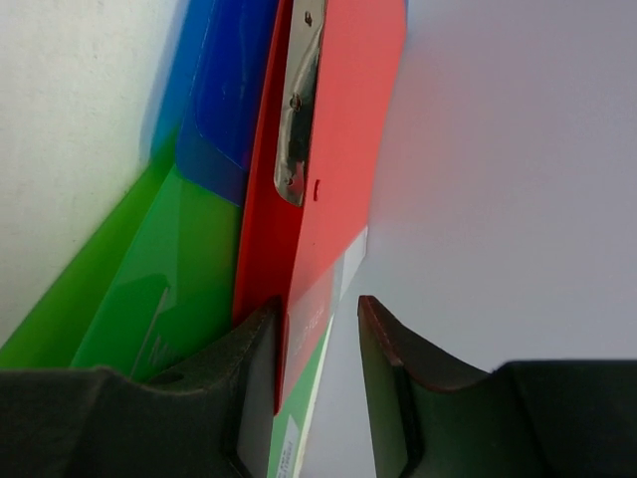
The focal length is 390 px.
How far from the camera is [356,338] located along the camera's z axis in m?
0.45

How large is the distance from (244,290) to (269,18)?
0.281ft

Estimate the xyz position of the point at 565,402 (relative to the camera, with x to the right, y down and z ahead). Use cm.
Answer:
(2.0, 1.3, 3.2)

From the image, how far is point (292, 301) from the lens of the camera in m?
0.13

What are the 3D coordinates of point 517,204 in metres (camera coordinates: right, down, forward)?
(0.198, -0.038, 0.399)

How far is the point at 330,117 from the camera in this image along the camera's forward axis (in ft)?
0.47

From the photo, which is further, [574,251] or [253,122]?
[574,251]

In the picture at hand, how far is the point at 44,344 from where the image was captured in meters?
0.07

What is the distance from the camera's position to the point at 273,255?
0.13 meters

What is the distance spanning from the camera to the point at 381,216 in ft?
1.41

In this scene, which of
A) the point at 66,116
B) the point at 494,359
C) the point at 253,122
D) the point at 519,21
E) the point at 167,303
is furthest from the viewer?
the point at 494,359

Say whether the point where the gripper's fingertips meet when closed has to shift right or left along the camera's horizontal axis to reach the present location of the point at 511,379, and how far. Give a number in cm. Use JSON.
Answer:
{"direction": "right", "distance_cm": 2.0}

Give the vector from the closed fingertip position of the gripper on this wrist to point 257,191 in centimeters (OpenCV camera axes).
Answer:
(-1.9, -3.9, -2.4)

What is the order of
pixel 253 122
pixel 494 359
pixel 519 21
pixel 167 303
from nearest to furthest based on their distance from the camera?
pixel 167 303, pixel 253 122, pixel 519 21, pixel 494 359

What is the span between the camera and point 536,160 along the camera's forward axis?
39.0cm

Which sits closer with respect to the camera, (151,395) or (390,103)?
(151,395)

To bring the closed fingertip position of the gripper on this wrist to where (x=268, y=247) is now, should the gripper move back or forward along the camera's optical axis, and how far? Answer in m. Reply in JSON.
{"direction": "back", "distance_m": 0.021}

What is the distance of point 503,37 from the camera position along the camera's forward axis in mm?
383

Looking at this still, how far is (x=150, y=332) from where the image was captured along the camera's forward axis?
0.09 metres

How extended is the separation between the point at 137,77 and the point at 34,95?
0.077 ft

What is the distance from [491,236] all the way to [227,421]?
1.290ft

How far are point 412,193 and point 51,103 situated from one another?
1.261 ft

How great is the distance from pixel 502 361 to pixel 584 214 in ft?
0.57

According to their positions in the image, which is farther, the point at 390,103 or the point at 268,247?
the point at 390,103

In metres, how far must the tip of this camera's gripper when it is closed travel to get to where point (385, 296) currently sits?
0.30

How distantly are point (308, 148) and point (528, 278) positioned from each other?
36.4 cm

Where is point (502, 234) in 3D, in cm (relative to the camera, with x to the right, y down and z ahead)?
(18.6, -0.8, 40.5)
